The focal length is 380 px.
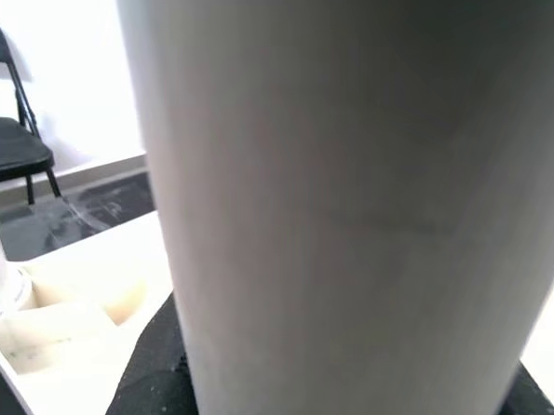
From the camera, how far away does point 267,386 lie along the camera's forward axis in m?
0.06

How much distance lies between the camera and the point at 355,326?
54 mm

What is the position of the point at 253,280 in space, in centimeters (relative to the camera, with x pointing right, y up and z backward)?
(-0.3, -1.0, -5.4)

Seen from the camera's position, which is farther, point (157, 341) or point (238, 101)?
point (157, 341)

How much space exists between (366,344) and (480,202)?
2.5 centimetres

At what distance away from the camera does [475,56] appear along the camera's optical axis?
4.5 centimetres

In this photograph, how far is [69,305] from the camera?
0.23 m

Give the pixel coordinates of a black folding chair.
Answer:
(5, 140)

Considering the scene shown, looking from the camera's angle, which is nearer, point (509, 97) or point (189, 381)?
point (509, 97)

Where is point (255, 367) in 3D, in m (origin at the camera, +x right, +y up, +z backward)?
(-0.003, -0.025, -0.060)

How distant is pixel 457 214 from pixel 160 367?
0.05m

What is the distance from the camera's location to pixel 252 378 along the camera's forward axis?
61 millimetres

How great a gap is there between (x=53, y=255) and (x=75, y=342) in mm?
70

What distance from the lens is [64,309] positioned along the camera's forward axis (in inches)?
9.12

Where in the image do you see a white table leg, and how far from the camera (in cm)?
[344,193], 4.9 cm

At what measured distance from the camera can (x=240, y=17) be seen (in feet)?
0.15

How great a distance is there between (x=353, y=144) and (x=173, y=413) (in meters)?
0.05

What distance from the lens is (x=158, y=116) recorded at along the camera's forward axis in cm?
5.4
